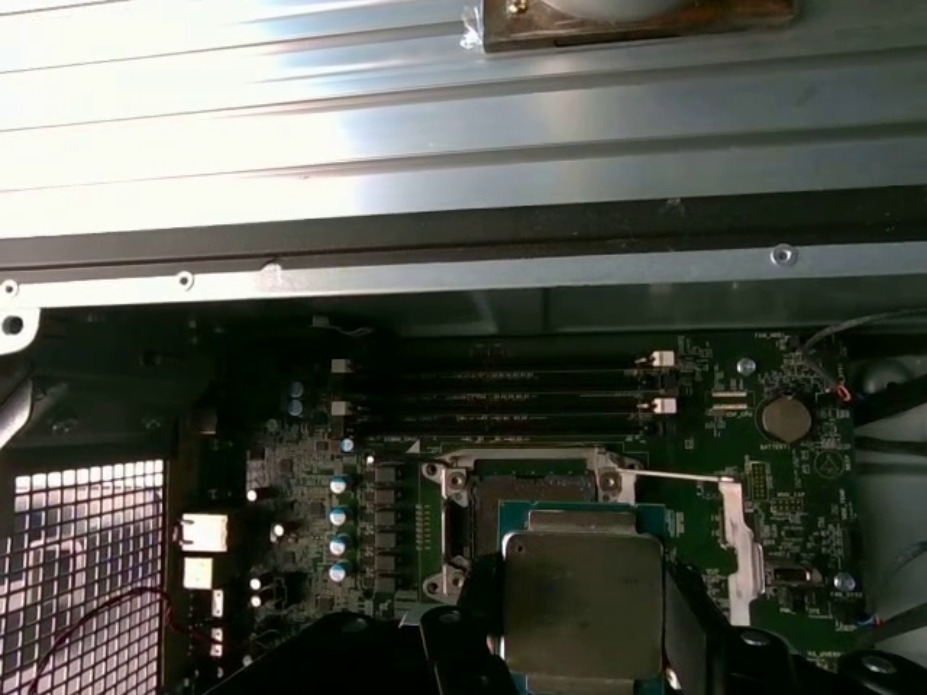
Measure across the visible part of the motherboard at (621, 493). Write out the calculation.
Actual size ≈ 28.6 cm
Edges: (241, 482), (852, 500)
Size in the image = √((852 - 241)² + (500 - 482)²) = 611 px
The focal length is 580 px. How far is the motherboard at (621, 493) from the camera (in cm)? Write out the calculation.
Depth = focal length × actual size / size in the image = 580 × 28.6 / 611 = 27.1 cm
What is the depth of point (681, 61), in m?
0.294
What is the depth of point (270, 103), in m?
0.329
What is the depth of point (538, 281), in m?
0.128
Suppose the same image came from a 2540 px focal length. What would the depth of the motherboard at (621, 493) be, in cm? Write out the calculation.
Depth = focal length × actual size / size in the image = 2540 × 28.6 / 611 = 118.9 cm
